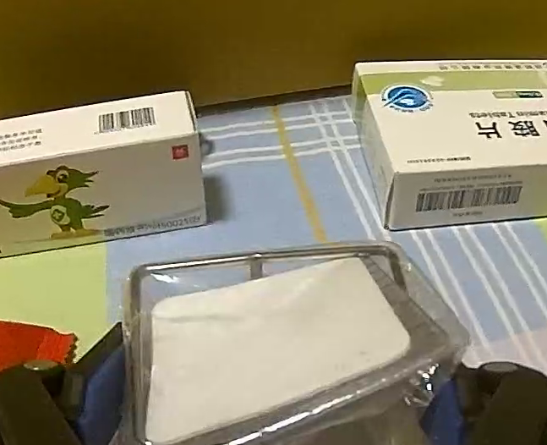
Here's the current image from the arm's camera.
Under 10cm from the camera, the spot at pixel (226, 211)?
No
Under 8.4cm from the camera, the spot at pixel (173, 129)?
No
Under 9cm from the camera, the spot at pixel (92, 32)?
No
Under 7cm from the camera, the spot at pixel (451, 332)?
No
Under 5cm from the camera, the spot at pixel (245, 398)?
No
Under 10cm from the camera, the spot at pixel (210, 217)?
No
